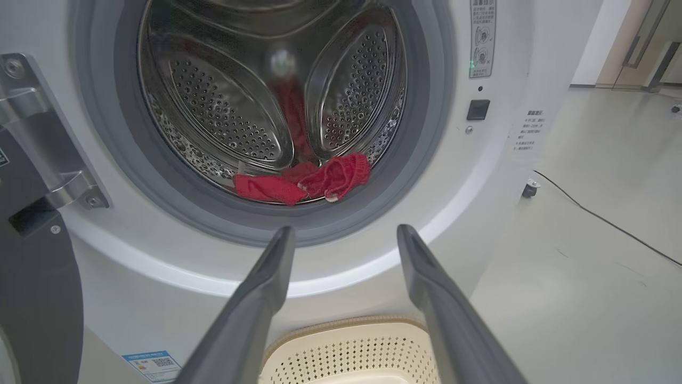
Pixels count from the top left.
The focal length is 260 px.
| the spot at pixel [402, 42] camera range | 27.4 centimeters |
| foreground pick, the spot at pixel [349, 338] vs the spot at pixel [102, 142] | The spot at pixel [102, 142] |
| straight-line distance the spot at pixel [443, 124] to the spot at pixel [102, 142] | 32.9 centimeters |
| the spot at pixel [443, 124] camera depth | 27.4 centimeters |
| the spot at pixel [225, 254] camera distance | 32.6 centimeters |
